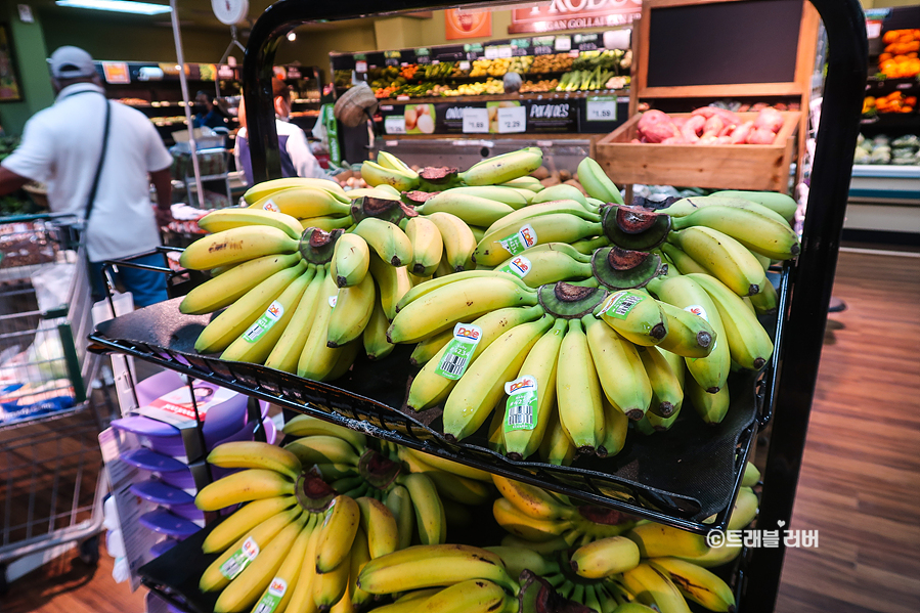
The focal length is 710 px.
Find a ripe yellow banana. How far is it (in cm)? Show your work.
Position in the image: (579, 391)
Opposite edges: (571, 319), (585, 452)
Apparent size = sqrt((585 - 571)^2 + (452 - 319)^2) = 134 px
Real size ≈ 14.5 cm
Depth = focal length * real size / apparent size = 710 * 14.5 / 134 = 76.8 cm
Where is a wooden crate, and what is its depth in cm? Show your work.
Position in the image: (700, 160)
Opposite edges: (596, 158), (792, 160)
Apparent size = sqrt((792 - 596)^2 + (160 - 158)^2) = 196 px
Real size ≈ 59.3 cm
Depth = focal length * real size / apparent size = 710 * 59.3 / 196 = 214.8 cm
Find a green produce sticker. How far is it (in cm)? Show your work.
Position in the image: (460, 351)
Opposite edges: (445, 378), (472, 324)
Apparent size = sqrt((472 - 445)^2 + (378 - 324)^2) = 60 px
Real size ≈ 6.9 cm
Depth = focal length * real size / apparent size = 710 * 6.9 / 60 = 81.7 cm
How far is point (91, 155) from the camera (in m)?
2.171
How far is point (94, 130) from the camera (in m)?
2.158
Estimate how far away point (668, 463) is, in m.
0.768
